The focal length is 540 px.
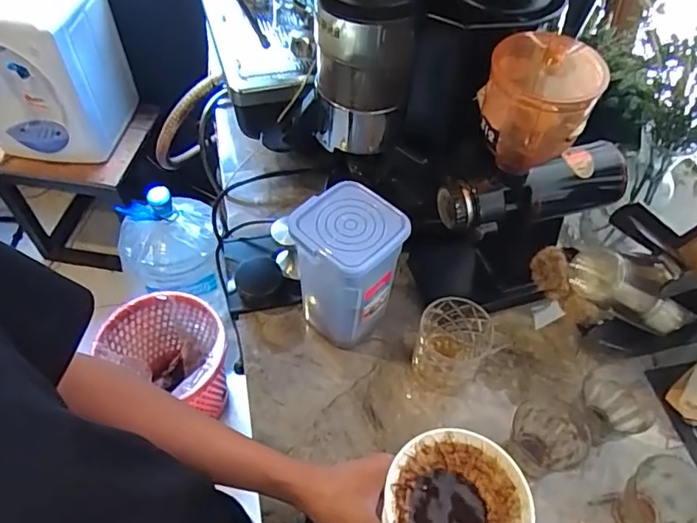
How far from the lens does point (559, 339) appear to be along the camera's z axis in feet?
2.436

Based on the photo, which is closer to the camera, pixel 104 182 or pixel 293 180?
pixel 293 180

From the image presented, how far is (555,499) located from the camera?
60.8 centimetres

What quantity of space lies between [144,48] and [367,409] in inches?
51.13

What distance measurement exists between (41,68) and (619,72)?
1.194 m

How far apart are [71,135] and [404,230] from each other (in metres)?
1.197

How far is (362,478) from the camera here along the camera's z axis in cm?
49.5

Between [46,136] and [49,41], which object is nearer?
[49,41]

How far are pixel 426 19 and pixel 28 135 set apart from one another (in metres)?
1.298

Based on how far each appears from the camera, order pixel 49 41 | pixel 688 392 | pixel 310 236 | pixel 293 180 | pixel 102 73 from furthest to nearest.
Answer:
pixel 102 73
pixel 49 41
pixel 293 180
pixel 688 392
pixel 310 236

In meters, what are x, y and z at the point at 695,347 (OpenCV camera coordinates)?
(0.447, 0.111, 0.700)

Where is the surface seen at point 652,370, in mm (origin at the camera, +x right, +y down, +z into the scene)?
(385, 139, 687)

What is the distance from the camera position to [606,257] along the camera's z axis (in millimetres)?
606

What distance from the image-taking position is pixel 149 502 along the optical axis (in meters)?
0.348

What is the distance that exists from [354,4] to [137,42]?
1.211 meters

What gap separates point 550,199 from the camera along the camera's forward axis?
0.638 meters

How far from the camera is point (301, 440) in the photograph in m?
0.633

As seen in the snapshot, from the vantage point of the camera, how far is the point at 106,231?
1.929 metres

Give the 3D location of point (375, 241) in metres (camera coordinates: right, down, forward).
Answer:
(0.028, -0.021, 0.572)

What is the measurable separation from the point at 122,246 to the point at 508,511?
125.4 cm

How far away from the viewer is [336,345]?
69.8 centimetres

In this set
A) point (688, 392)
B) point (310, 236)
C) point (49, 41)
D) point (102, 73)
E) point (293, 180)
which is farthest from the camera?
point (102, 73)
